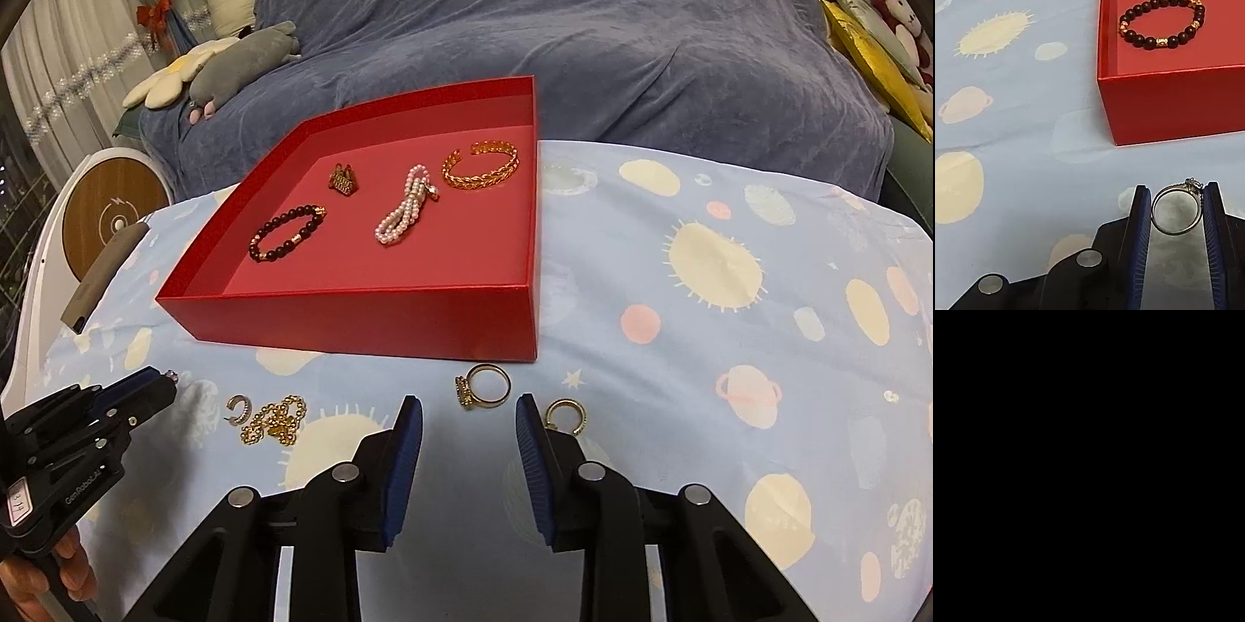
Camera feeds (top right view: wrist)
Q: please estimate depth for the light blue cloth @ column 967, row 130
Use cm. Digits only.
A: 19.9
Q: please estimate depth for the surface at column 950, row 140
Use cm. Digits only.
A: 19.7
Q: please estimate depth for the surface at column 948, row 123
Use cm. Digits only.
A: 20.6
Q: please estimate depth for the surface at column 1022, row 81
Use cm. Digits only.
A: 21.3
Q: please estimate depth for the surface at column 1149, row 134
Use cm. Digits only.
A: 16.2
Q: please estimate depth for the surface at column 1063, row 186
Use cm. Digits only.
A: 16.6
